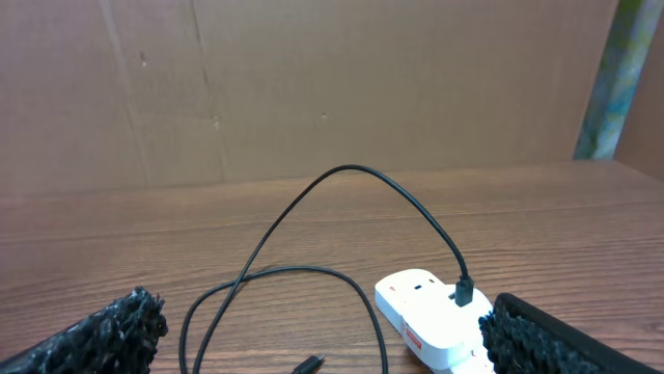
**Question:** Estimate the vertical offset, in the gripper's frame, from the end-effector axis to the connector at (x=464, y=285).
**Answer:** down 10.3 cm

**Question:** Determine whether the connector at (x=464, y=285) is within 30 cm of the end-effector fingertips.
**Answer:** yes

